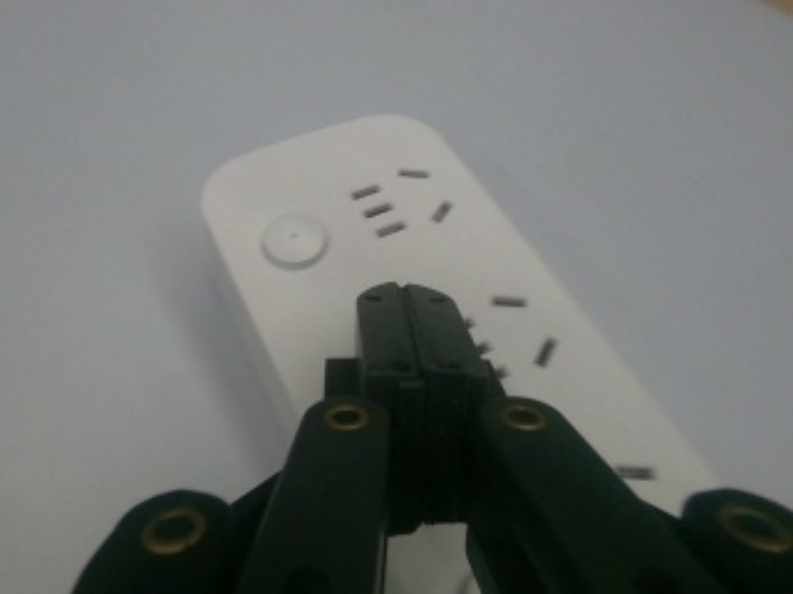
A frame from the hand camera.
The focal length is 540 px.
The span of the round button at (296, 233) from edge to edge is 0.6 inches.
